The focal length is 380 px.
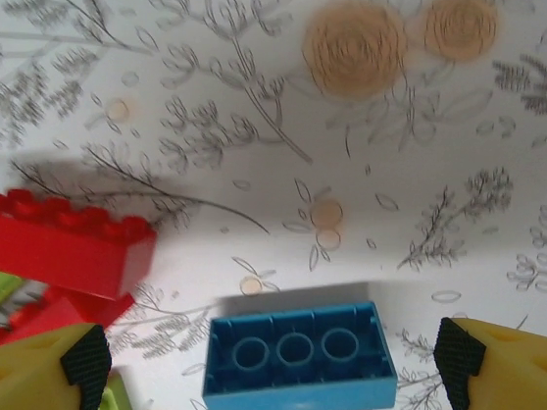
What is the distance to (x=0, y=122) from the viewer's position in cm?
15.4

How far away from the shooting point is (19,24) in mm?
150

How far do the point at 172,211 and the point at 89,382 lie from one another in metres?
0.079

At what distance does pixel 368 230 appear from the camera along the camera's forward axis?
15.4 cm

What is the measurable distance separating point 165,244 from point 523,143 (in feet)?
0.484

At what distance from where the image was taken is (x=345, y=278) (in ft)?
0.511

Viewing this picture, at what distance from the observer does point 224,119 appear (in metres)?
0.151

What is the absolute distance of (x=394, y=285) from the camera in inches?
6.12

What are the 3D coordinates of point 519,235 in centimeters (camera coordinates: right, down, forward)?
(9.7, 1.2, 15.2)

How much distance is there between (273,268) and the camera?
15.7 cm

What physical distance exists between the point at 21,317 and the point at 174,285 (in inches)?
2.17

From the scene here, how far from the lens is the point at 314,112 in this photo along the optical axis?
0.149m

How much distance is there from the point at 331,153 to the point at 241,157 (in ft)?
0.117

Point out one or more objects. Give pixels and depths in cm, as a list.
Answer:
- upturned blue lego (294, 362): 14.3 cm

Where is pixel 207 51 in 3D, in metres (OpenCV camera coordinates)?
(-0.026, -0.061, 0.148)
